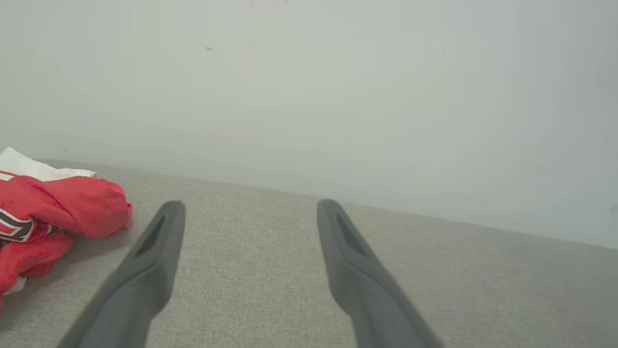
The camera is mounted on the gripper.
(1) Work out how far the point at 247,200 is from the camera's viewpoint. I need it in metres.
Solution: 0.441 m
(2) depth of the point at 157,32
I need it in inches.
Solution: 20.9 in
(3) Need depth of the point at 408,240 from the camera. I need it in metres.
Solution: 0.434 m
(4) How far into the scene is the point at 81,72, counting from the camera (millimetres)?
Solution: 545 mm
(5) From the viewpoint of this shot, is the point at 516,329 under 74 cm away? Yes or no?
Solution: yes
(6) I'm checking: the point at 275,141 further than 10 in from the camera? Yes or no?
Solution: yes
